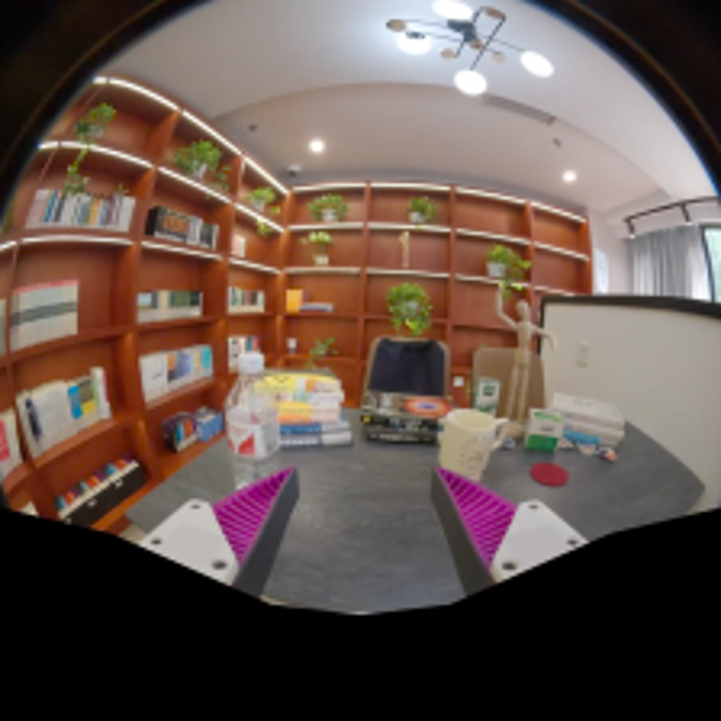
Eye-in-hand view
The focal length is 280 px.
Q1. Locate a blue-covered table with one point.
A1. not in this picture

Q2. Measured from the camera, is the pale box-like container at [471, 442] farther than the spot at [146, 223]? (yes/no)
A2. no

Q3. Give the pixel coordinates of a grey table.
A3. [362, 484]

